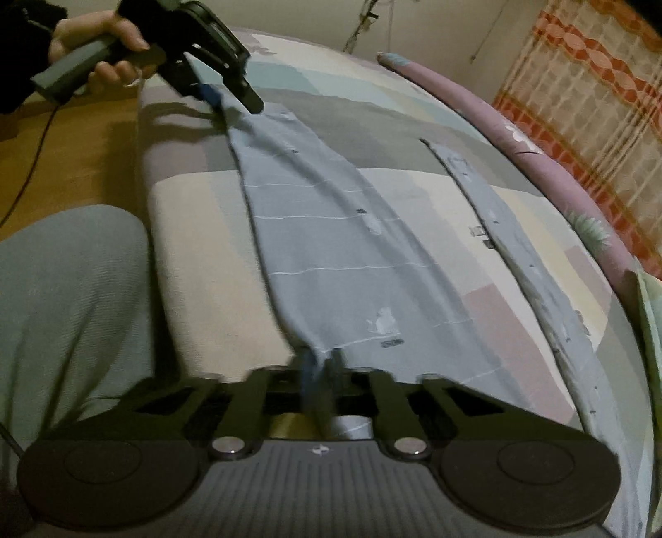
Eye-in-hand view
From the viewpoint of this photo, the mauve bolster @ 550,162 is 73.4 centimeters away.
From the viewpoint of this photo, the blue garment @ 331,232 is 23.5 centimeters away.
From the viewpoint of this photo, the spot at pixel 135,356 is 20.7 centimeters away.
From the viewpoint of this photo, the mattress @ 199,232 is 19.2 centimeters away.
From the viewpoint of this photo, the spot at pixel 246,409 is 7.1 centimeters away.
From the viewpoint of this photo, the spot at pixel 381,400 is 7.9 centimeters away.
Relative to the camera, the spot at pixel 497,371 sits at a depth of 21.3 centimeters.
